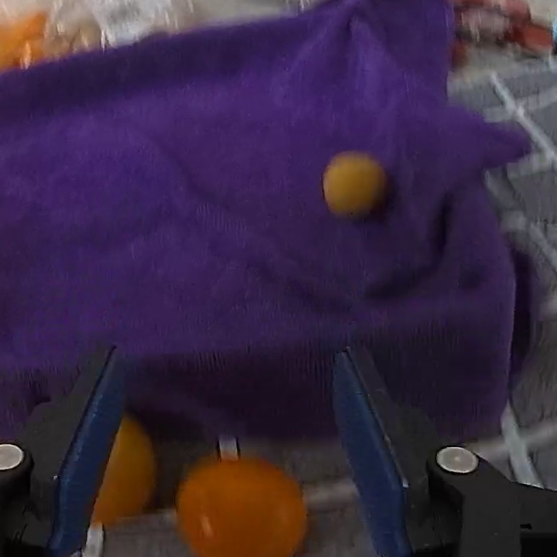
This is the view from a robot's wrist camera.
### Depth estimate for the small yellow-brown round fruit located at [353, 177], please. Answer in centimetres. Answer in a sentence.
The distance from the camera to the small yellow-brown round fruit located at [353, 177] is 19.0 centimetres.

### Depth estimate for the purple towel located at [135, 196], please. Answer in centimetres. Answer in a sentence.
The distance from the camera to the purple towel located at [135, 196] is 22.9 centimetres.

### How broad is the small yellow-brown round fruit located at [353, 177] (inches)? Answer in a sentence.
The breadth of the small yellow-brown round fruit located at [353, 177] is about 1.0 inches.

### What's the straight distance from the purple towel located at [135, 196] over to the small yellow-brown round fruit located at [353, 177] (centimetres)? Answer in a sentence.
The vector from the purple towel located at [135, 196] to the small yellow-brown round fruit located at [353, 177] has a length of 9.6 centimetres.

